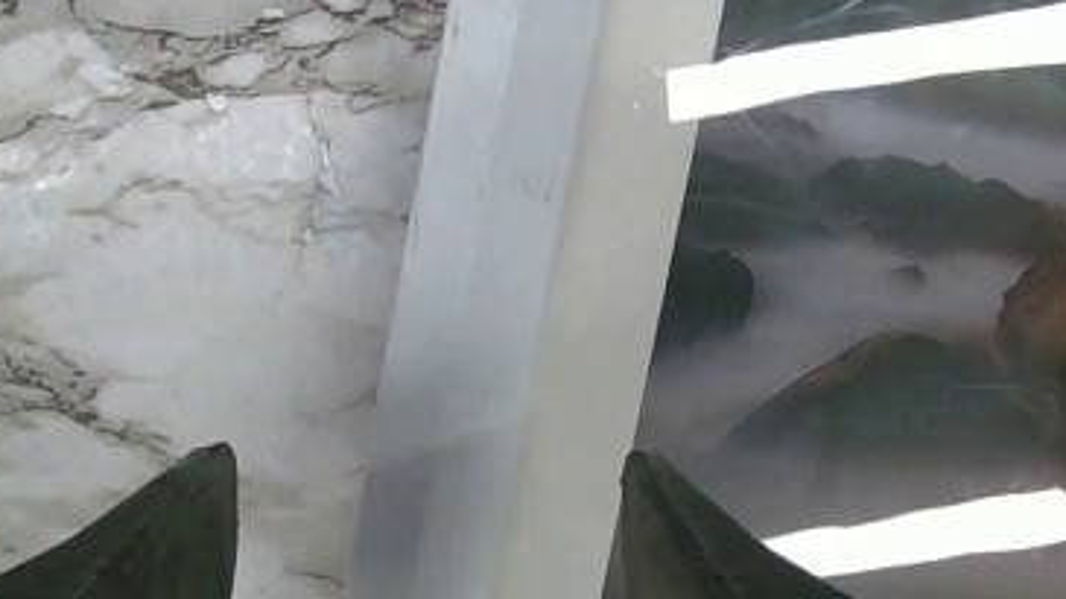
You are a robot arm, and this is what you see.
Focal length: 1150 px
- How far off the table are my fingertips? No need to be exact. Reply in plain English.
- The tool tip's height over the table is 0.06 m.
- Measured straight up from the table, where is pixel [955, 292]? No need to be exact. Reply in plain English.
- Relative to the table, the height of pixel [955, 292] is 0.00 m.
